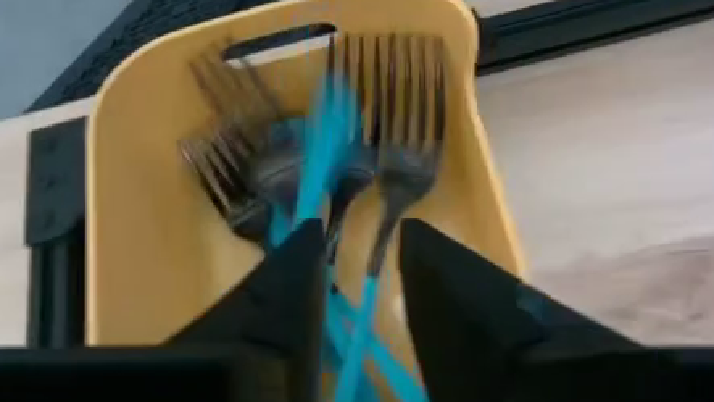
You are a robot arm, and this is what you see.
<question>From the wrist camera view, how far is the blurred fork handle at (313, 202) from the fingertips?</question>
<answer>4.3 inches from the fingertips.</answer>
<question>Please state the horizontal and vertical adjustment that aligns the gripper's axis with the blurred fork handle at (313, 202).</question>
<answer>It's 0.4 inches left and 1.5 inches down in the gripper's frame.</answer>
